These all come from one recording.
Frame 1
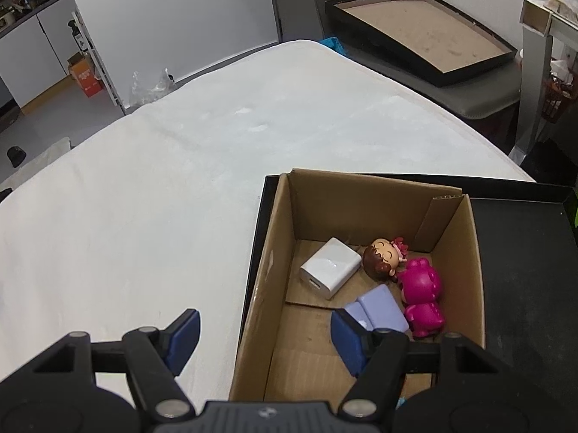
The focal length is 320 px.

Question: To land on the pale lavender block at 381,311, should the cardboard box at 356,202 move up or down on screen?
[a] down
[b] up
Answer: [a]

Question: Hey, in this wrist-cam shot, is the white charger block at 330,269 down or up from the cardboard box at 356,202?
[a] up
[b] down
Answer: [b]

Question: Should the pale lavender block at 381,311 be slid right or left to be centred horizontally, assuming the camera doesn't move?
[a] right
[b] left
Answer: [b]

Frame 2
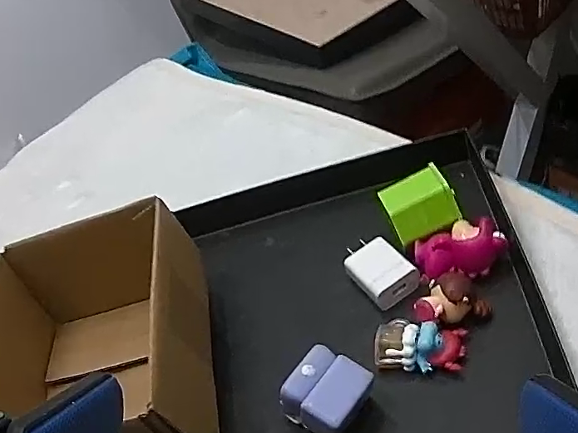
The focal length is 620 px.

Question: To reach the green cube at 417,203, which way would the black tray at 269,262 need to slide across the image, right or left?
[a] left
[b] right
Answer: [b]

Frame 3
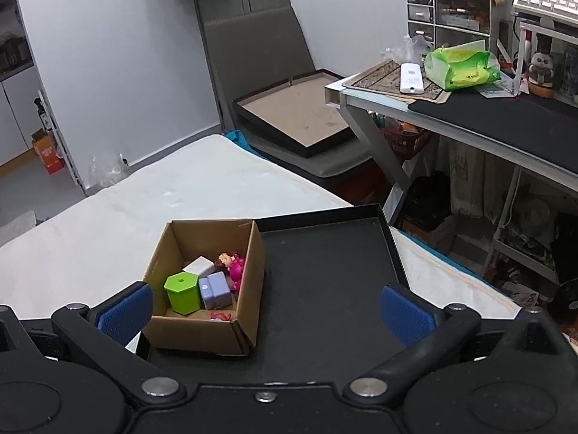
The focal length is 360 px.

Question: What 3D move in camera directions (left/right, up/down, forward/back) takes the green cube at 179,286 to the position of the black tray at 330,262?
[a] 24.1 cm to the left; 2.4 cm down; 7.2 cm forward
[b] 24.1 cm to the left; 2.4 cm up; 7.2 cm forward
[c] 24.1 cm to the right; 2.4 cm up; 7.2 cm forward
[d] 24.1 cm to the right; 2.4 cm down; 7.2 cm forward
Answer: [c]

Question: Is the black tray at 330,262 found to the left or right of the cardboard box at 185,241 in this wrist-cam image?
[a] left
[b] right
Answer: [b]

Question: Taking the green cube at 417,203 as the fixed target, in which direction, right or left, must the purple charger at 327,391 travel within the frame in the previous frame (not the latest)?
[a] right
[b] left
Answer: [a]

